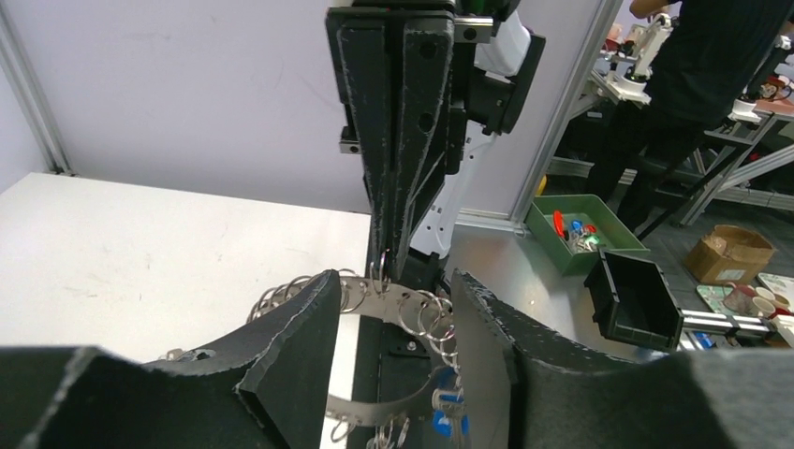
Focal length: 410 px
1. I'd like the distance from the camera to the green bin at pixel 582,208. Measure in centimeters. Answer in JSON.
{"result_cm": 98.7}
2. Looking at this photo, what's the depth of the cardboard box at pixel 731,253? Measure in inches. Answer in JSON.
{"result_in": 83.3}
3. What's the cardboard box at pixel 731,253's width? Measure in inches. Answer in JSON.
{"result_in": 15.1}
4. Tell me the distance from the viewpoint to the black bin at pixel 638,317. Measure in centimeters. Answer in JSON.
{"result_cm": 75.7}
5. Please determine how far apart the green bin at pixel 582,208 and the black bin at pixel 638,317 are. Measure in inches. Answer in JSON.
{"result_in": 12.5}
